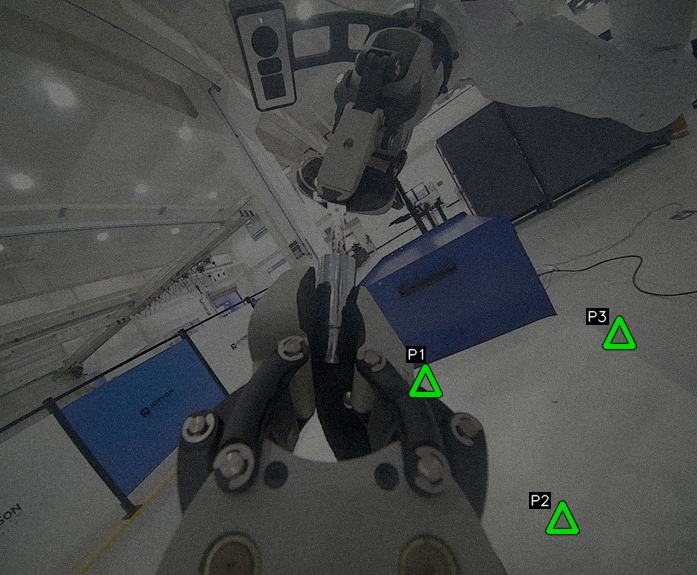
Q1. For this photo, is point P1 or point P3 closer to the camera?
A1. Point P1.

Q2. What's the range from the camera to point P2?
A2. About 21 centimeters.

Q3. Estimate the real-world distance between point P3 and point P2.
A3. About 142 centimeters.

